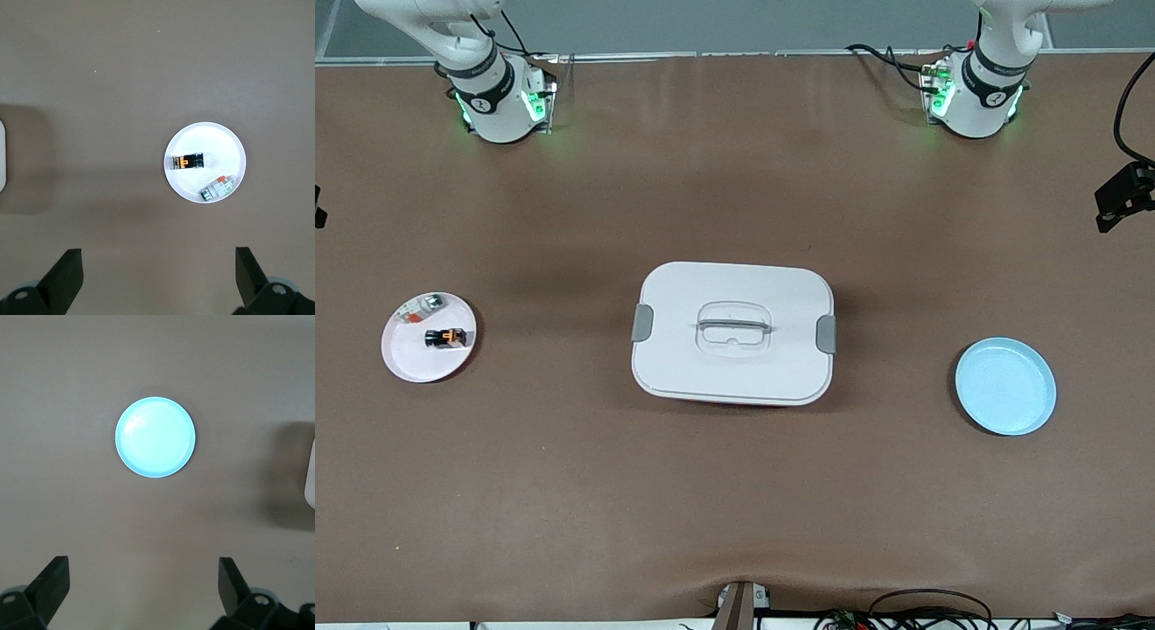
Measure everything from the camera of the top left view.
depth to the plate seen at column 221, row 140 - 0.585 meters.
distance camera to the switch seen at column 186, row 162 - 0.562 meters.
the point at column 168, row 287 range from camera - 0.634 meters.
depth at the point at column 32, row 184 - 0.636 meters.
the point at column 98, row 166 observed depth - 0.619 meters.
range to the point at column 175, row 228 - 0.618 meters.
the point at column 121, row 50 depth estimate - 0.587 meters.
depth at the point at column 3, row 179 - 0.617 meters.
